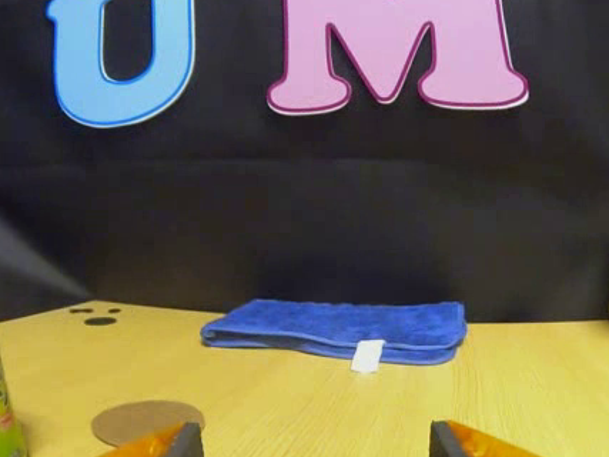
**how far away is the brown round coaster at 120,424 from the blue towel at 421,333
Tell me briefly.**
39.9 centimetres

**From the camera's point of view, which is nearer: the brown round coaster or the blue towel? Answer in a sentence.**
That's the brown round coaster.

